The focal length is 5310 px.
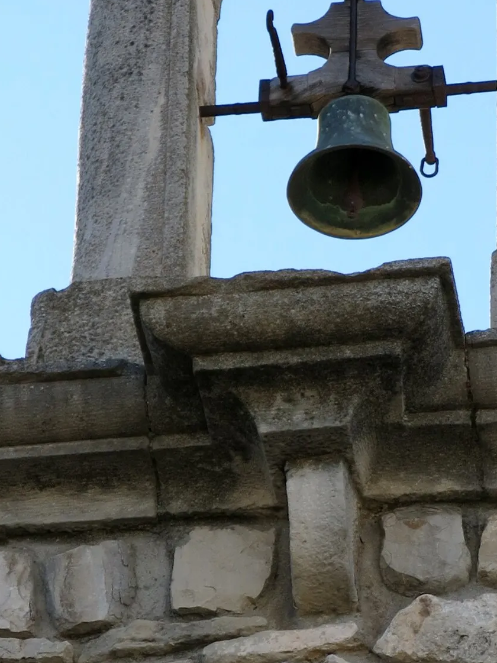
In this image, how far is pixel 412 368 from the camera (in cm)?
954

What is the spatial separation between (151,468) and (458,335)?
2.21ft

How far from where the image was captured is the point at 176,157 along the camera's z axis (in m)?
11.1

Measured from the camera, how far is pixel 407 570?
9.57m

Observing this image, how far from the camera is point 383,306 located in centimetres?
930

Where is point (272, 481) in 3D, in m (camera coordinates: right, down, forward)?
(0.04, 0.27, 9.68)

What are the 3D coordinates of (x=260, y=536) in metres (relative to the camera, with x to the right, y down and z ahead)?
(0.02, 0.38, 9.76)

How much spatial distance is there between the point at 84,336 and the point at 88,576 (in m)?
0.81

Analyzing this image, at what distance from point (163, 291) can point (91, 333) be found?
1126 mm

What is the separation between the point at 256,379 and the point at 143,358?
0.51 meters

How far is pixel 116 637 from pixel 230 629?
209 mm

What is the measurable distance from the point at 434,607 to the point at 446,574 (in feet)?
0.39

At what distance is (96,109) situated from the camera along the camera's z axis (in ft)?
37.4

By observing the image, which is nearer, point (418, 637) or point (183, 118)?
point (418, 637)

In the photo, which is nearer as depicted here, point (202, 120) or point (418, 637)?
point (418, 637)

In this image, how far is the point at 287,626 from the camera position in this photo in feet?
31.2

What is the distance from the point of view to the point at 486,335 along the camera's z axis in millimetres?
9729

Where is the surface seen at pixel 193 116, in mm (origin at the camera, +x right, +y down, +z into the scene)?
(-117, -460, 11362)

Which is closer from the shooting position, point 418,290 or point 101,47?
point 418,290

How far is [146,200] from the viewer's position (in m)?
11.0

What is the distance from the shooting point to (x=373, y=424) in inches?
380
